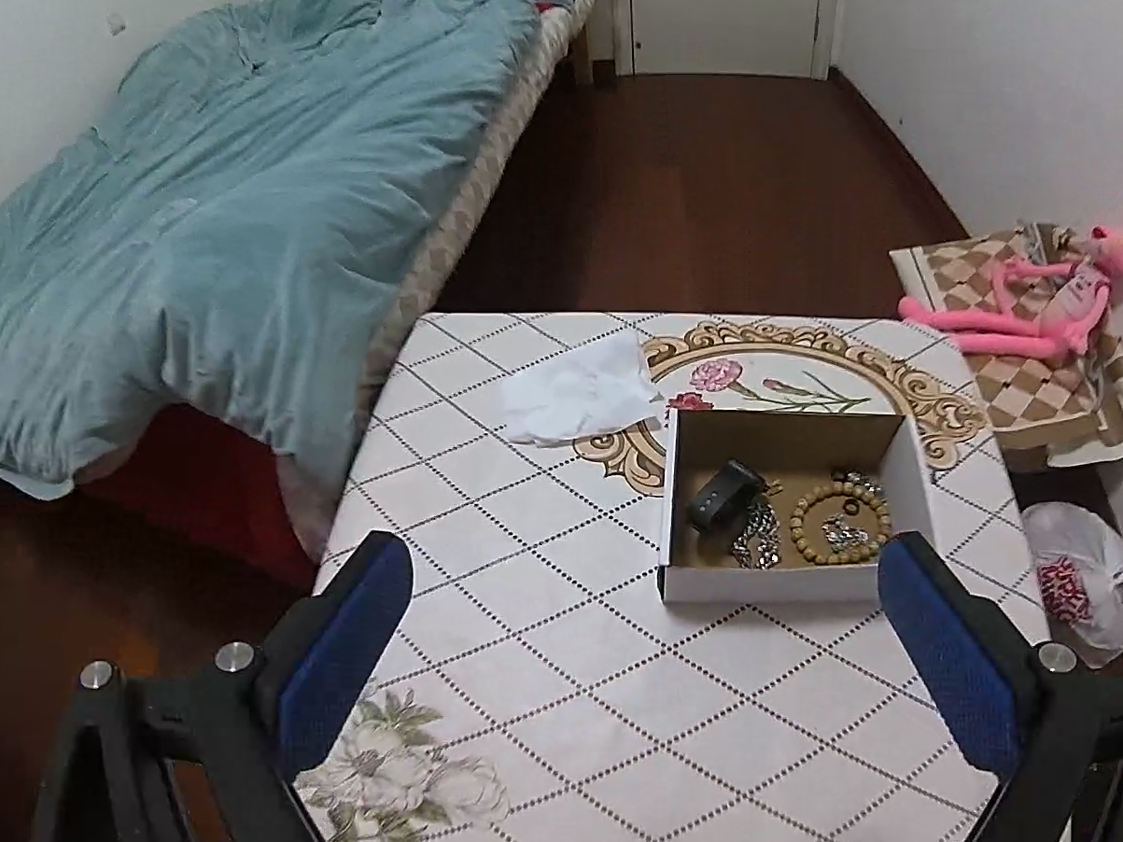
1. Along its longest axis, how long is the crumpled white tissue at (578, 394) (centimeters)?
13 centimeters
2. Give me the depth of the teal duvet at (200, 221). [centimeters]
41 centimeters
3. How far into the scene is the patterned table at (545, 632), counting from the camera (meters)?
0.36 meters
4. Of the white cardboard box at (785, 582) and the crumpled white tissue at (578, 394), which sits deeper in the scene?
The crumpled white tissue
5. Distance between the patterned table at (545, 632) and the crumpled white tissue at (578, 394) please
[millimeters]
204 millimeters
